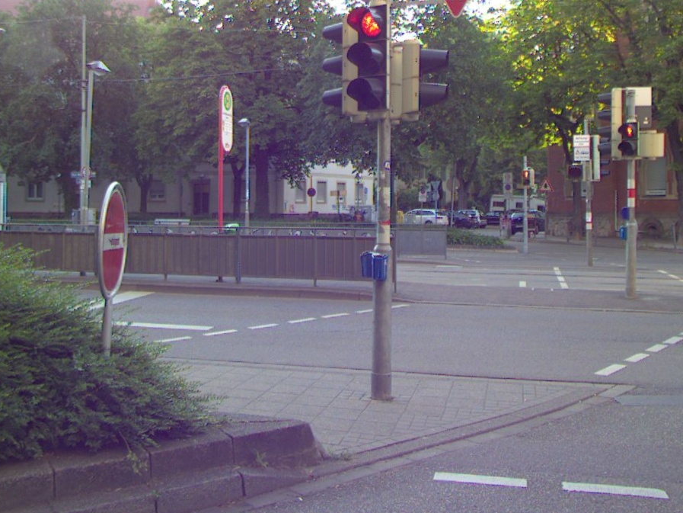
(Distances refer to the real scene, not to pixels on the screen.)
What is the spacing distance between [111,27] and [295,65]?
12098 millimetres

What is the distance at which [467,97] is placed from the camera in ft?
108

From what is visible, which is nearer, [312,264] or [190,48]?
[312,264]

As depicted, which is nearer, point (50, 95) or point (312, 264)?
point (312, 264)

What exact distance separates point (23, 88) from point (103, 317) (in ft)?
99.3

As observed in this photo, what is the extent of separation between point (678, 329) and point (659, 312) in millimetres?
1493

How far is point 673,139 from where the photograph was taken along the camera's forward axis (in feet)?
108

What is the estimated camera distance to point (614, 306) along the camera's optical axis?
445 inches

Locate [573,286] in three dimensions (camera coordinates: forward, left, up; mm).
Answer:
(13493, -4049, -486)

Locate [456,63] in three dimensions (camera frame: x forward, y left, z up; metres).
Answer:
(28.89, -4.41, 7.19)

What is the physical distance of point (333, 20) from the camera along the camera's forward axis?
6.04m

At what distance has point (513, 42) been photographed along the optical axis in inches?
1356

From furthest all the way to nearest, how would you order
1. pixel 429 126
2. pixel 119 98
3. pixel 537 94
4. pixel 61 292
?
pixel 119 98 > pixel 537 94 > pixel 429 126 > pixel 61 292

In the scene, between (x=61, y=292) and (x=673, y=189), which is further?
(x=673, y=189)

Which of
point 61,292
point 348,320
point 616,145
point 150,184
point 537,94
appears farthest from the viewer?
point 150,184

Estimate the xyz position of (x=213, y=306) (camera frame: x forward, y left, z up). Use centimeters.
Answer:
(1094, 189, -70)

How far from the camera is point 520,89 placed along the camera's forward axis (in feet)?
125

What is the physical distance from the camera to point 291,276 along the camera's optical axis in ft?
45.8

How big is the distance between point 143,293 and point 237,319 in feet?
9.92

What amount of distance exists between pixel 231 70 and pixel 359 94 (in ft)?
96.9

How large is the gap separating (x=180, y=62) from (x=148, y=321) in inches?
1015

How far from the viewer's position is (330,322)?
32.5 feet

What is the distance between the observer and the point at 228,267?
44.0 feet
